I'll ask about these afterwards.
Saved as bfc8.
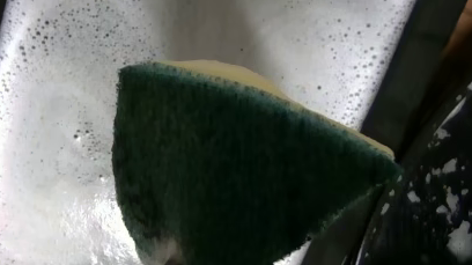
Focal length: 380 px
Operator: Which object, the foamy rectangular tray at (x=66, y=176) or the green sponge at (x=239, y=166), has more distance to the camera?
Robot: The foamy rectangular tray
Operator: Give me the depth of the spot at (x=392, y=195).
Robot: ~0.199 metres
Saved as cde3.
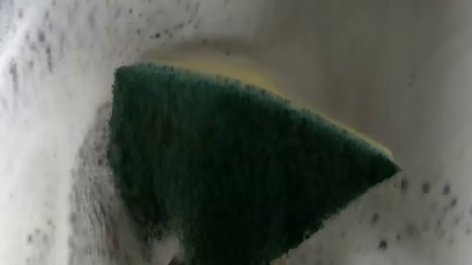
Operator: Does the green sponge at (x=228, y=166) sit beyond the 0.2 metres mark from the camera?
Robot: No
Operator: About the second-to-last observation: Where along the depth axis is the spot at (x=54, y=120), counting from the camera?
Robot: ~0.178 metres
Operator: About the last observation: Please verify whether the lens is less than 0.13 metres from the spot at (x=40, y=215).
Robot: Yes
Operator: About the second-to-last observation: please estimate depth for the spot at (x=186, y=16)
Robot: ~0.175 metres
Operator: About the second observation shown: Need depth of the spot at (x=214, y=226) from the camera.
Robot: ~0.081 metres
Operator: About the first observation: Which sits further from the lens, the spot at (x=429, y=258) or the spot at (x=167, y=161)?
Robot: The spot at (x=429, y=258)
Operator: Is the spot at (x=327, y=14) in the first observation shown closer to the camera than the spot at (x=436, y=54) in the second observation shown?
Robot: No
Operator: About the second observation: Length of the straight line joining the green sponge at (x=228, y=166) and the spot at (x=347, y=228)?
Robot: ~0.037 metres
